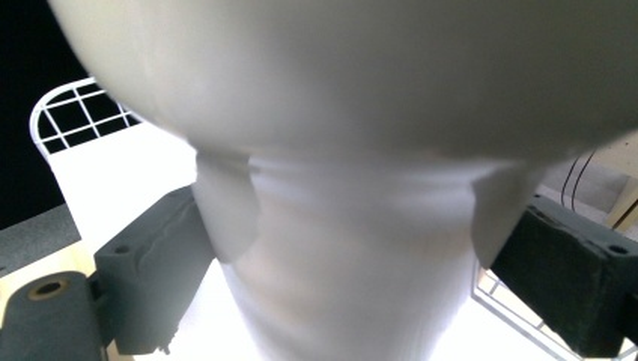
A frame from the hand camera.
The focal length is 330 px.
Q: Find the depth of the spot at pixel (23, 245).
A: Approximately 4.1 feet.
Q: Estimate the true distance between the spot at pixel (38, 248) and the spot at pixel (115, 224).
A: Approximately 4.6 feet.
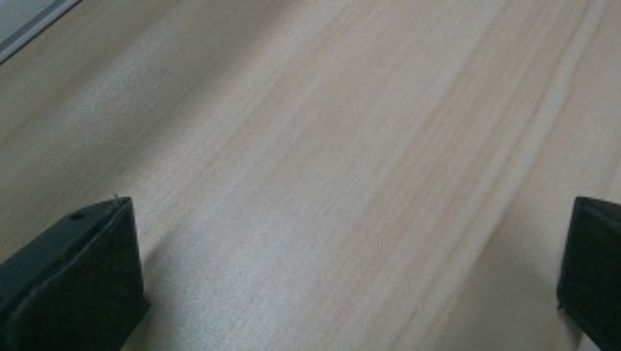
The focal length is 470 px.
Q: Find the depth of the spot at pixel (515, 75).
A: Approximately 0.5 feet.
Q: Estimate the true distance between the spot at pixel (589, 73) and the spot at pixel (46, 135).
A: Approximately 0.5 feet.
